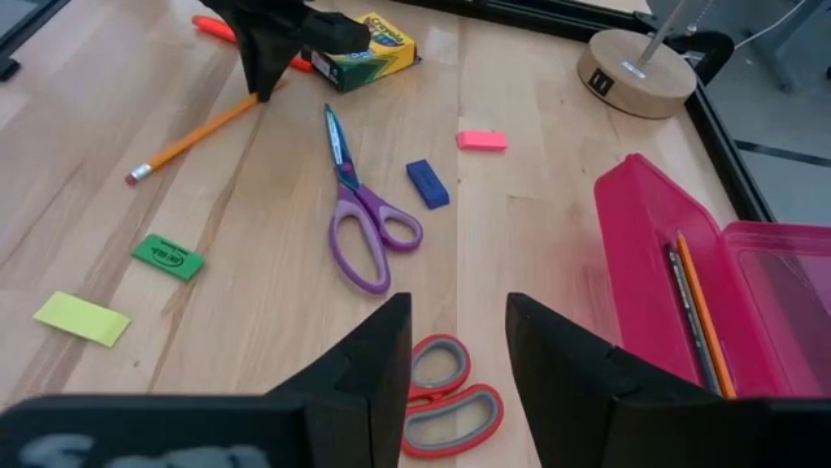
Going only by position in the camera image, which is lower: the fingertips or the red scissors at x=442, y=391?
the red scissors at x=442, y=391
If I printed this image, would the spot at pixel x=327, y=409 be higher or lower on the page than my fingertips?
lower
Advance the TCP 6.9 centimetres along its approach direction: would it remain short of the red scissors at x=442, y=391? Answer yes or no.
yes
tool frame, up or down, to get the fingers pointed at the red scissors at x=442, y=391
down
